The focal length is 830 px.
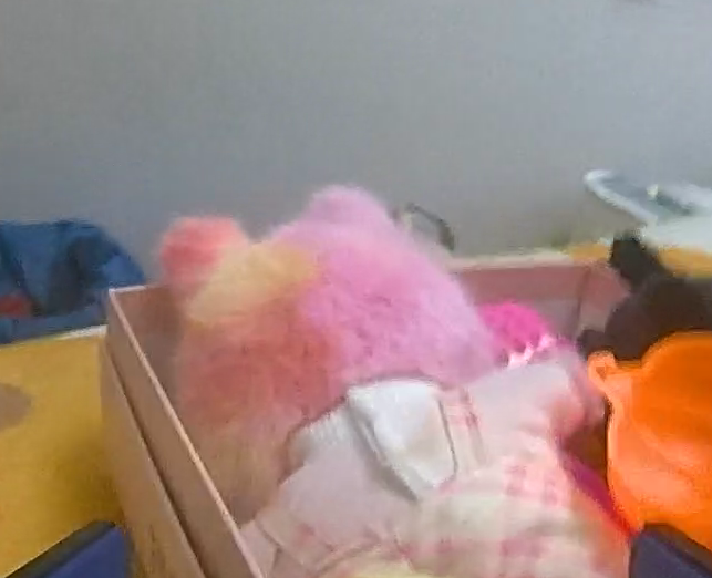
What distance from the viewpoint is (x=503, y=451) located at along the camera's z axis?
188 millimetres

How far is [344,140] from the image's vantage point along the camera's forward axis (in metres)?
1.166

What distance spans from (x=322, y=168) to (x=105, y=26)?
0.372 m

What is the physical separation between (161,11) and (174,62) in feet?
0.246

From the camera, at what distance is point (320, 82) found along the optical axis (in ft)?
3.731

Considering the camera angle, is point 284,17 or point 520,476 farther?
point 284,17

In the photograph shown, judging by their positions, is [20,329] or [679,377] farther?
[20,329]

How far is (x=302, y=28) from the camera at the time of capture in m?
1.109

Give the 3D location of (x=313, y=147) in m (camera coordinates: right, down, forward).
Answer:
(-0.060, -0.201, 1.167)

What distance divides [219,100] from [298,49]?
5.13 inches

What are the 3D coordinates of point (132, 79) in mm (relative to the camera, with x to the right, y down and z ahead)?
(-313, -295, 1108)

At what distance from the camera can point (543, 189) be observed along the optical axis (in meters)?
1.215

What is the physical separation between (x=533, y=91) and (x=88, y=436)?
100.0 centimetres

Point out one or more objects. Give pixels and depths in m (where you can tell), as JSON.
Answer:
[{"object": "open pink cardboard box", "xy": [154, 398]}, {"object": "pink checked dress", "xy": [486, 486], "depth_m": 0.178}, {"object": "pink plush", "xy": [331, 309], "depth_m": 0.215}, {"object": "black furry toy", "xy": [663, 298]}, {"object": "orange plastic cup", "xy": [697, 420]}]

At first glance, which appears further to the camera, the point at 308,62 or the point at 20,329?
the point at 308,62

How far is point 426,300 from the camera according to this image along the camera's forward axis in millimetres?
221

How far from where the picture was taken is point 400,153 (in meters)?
1.179

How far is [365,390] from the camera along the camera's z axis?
0.198 metres
